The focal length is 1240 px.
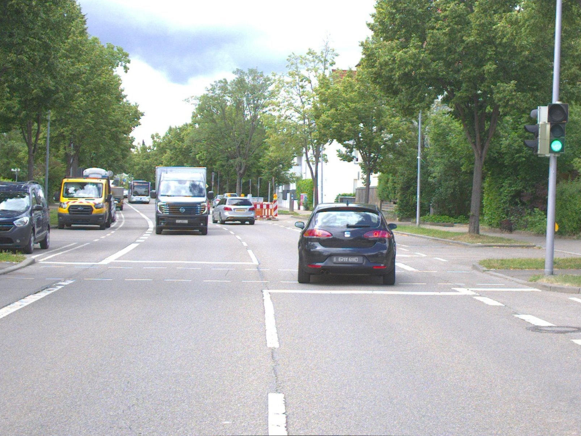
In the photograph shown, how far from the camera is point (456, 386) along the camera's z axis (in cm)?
1037

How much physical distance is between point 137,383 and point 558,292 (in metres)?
12.2

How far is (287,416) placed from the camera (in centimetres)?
885

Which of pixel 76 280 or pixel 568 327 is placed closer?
pixel 568 327

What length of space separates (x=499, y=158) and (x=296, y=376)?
138ft

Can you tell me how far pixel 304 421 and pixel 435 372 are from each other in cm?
285

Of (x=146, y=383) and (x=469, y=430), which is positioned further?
(x=146, y=383)

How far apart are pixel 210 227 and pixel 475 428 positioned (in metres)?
40.2

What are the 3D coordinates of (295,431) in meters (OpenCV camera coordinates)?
(0.03, 1.42, 8.34)

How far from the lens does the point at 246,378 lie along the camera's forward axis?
10.6 meters

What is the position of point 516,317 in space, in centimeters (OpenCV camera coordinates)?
(302, 132, 1666)

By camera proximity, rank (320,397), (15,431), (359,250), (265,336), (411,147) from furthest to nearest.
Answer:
(411,147), (359,250), (265,336), (320,397), (15,431)

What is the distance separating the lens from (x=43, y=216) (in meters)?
31.2

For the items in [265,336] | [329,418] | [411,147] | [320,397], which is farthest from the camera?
[411,147]

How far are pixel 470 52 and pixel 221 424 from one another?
34263 millimetres

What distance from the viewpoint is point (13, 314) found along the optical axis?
15857 millimetres

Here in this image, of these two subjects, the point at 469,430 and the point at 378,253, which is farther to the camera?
the point at 378,253

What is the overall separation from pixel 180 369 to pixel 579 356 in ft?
13.6

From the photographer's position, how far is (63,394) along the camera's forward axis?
960 centimetres

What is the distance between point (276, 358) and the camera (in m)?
11.9

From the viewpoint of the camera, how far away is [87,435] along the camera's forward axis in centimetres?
803

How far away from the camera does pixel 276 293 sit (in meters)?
20.0

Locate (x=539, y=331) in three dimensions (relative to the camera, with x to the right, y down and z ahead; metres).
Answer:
(2.99, 1.35, 14.93)
